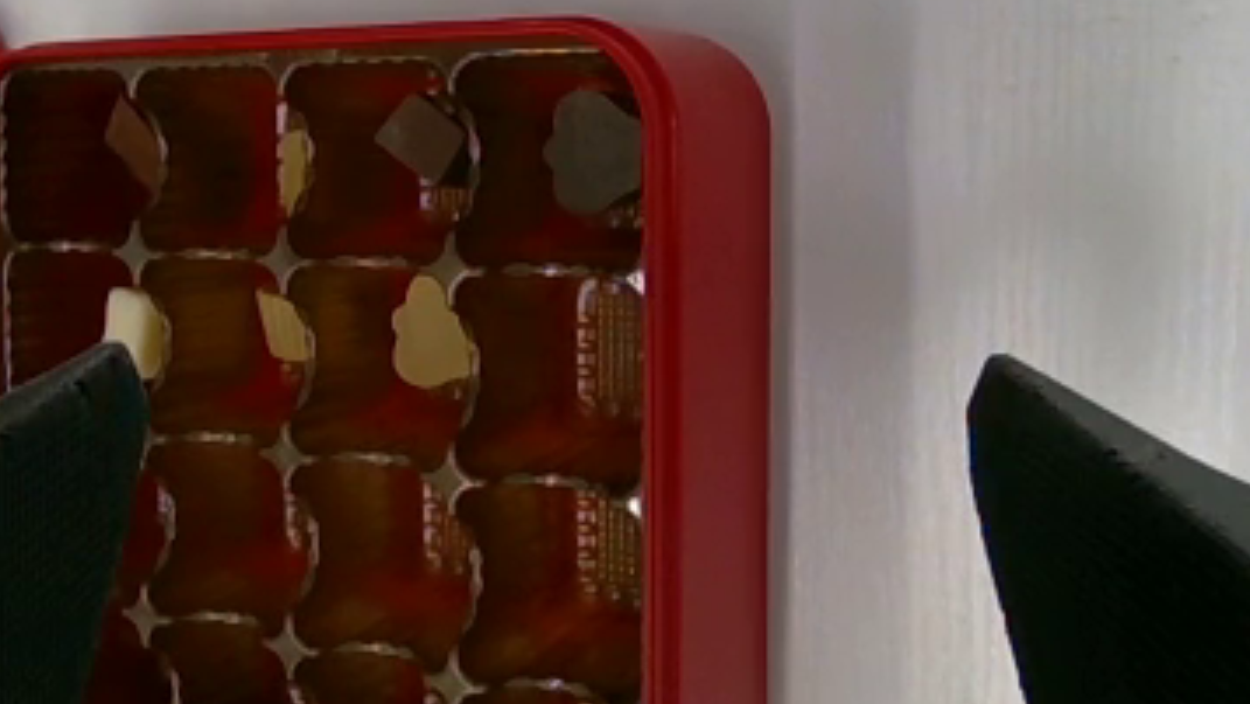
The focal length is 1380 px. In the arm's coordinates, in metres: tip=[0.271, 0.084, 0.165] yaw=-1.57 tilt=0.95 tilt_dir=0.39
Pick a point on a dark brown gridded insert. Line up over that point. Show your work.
Dark brown gridded insert: pixel (372, 653)
Going straight down, the gripper lands at: (907, 291)
Offset right in the image: about -0.106 m
Offset up in the image: about -0.082 m
Image right, in the arm's axes = (cos(yaw), sin(yaw)) = (cos(-1.57), sin(-1.57)) = (0.001, -1.000)
Image up, in the arm's axes = (-sin(yaw), cos(yaw)) = (1.000, 0.001)
Move = offset right * image right + offset up * image up = -0.106 * (0.001, -1.000) + (-0.082) * (1.000, 0.001) = (-0.082, 0.106) m
Target = tip + move = (0.271, 0.084) + (-0.082, 0.106) = (0.189, 0.190) m
Length of the move = sqrt((-0.082)^2 + 0.106^2) = 0.134 m
Lined up to begin with (within 0.02 m)? 0.134 >= 0.02, so no
